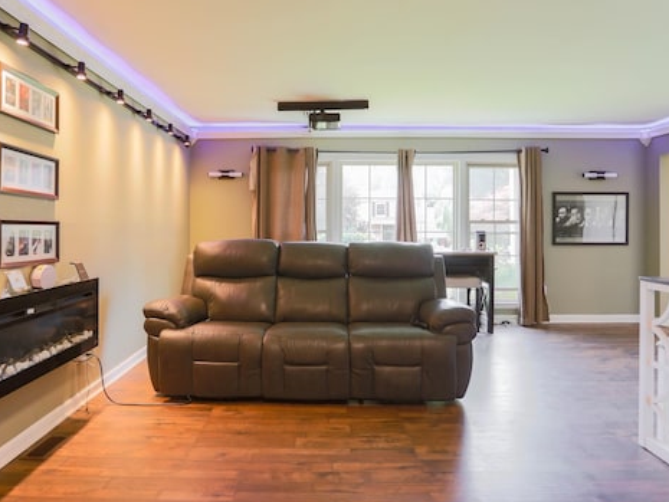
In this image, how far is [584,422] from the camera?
2981 millimetres

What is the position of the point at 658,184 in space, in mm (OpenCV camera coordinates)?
(3955, -821, 5882)

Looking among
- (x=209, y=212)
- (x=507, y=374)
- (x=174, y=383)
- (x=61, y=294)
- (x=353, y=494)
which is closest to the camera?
(x=353, y=494)

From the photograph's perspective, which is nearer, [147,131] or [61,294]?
[61,294]

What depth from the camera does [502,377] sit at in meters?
3.85

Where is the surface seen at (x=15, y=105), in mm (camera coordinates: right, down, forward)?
(-1668, -759, 2274)

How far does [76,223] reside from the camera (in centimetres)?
293

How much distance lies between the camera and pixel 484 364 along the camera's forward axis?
422 cm

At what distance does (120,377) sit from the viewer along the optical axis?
3632 millimetres

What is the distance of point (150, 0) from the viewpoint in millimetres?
2480

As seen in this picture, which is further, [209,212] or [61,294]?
[209,212]

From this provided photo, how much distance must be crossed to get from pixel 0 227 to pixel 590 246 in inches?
248

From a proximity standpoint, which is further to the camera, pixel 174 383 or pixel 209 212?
pixel 209 212

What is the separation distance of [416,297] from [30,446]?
8.93ft

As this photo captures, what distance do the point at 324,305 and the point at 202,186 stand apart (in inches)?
116

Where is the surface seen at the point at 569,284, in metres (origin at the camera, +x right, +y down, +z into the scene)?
(2.98, 0.42, 6.09)

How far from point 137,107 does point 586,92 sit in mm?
4119

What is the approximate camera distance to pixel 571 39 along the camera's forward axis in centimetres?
315

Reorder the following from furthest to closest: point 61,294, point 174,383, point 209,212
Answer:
1. point 209,212
2. point 174,383
3. point 61,294

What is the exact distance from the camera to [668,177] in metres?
5.86

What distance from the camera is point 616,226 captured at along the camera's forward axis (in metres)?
6.10

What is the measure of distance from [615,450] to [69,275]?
334 cm

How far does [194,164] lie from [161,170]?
121cm
